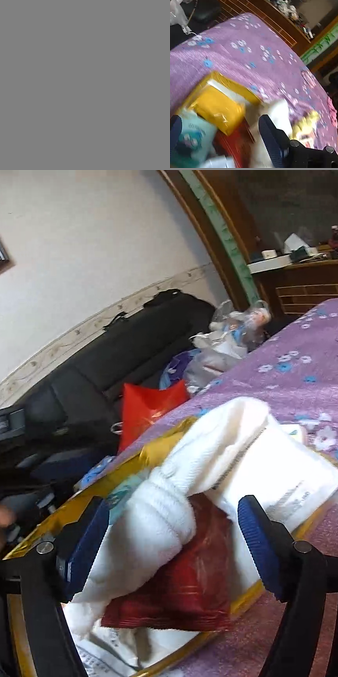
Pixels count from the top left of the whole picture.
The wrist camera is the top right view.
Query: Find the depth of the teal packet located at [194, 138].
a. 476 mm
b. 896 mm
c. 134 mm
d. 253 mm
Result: c. 134 mm
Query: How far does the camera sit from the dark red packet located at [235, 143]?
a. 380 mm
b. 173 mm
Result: b. 173 mm
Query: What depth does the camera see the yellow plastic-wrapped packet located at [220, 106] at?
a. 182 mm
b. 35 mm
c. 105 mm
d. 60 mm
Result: a. 182 mm
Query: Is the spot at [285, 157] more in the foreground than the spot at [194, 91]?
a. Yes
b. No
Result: a. Yes
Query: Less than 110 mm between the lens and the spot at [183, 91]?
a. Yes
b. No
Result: b. No
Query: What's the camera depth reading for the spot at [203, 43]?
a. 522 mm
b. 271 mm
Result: b. 271 mm
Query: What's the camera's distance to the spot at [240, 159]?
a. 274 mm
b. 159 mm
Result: b. 159 mm
